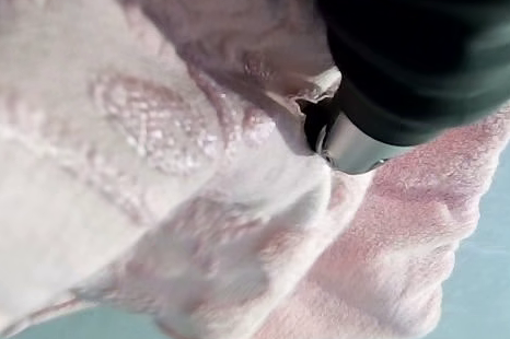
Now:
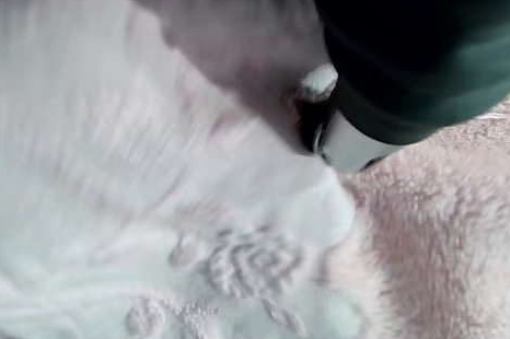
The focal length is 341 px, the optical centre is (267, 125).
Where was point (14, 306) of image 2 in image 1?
out of view
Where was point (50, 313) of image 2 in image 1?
out of view
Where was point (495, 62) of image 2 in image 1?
on the gripper
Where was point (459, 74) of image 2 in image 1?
on the gripper
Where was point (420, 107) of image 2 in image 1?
on the gripper
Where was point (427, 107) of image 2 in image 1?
on the gripper
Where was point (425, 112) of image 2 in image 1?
on the gripper
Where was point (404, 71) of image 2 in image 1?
on the gripper
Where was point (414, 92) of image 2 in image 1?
on the gripper
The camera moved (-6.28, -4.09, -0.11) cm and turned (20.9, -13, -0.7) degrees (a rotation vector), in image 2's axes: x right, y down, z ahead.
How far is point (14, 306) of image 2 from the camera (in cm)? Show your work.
In image 1: out of view, so can't triangulate
Depth: about 15.9 cm
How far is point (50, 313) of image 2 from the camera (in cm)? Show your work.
In image 1: out of view, so can't triangulate
Depth: about 16.1 cm
